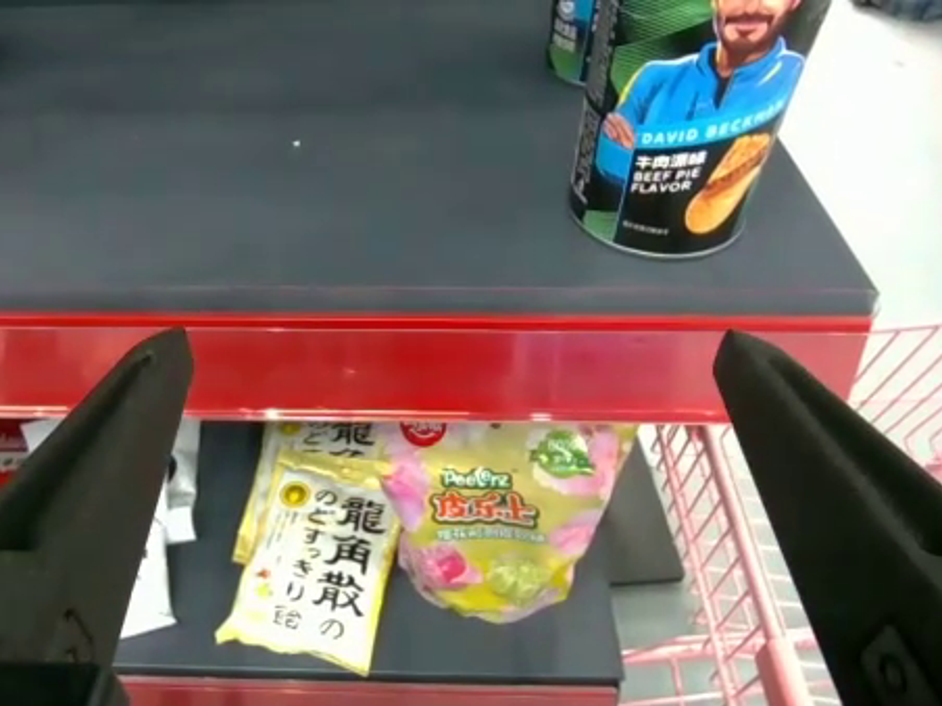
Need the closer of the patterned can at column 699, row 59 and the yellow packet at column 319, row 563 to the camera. The patterned can, by the look of it.
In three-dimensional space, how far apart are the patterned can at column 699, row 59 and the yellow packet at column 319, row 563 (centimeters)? Approximately 49.2 centimeters.
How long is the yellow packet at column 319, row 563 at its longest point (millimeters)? It's 175 millimeters long.
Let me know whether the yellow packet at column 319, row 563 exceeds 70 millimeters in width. Yes.
